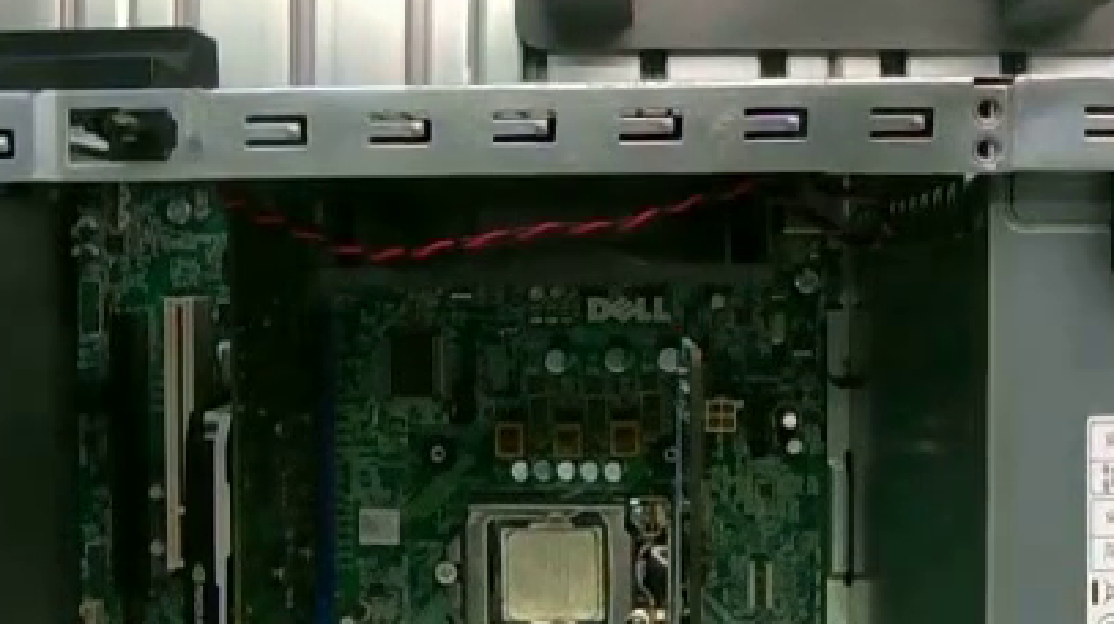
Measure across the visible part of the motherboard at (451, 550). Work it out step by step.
Physical size: about 24.2 cm
Endpoints: (81, 549), (826, 553)
Size in pixels = sqrt((826 - 81)^2 + (553 - 549)^2) = 745 px
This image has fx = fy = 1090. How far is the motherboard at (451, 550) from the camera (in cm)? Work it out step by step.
Depth = focal length * physical size / size in pixels = 1090 * 24.2 / 745 = 35.4 cm
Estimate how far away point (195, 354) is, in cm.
34.1
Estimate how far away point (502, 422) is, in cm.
34.1
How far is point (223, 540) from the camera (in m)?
0.281
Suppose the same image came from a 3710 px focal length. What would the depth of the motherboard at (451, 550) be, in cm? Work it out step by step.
Depth = focal length * physical size / size in pixels = 3710 * 24.2 / 745 = 120.5 cm
